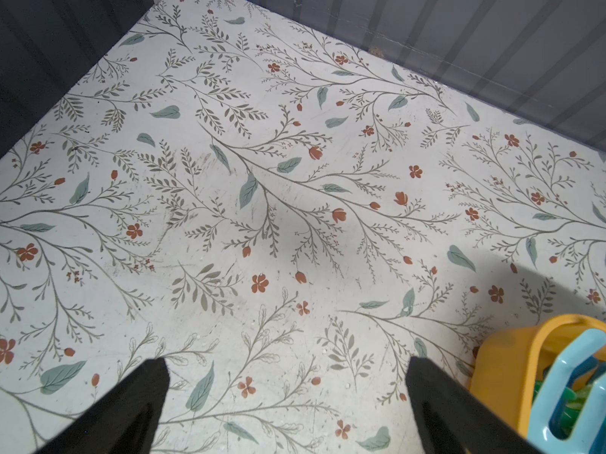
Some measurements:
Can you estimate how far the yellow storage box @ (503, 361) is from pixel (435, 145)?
222 millimetres.
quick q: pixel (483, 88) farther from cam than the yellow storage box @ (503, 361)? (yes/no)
Yes.
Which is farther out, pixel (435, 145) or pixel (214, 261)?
Pixel (435, 145).
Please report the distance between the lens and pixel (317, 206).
270 millimetres.
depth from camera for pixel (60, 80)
306 millimetres.
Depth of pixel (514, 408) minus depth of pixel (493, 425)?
110 millimetres.
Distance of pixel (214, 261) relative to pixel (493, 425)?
212 millimetres.
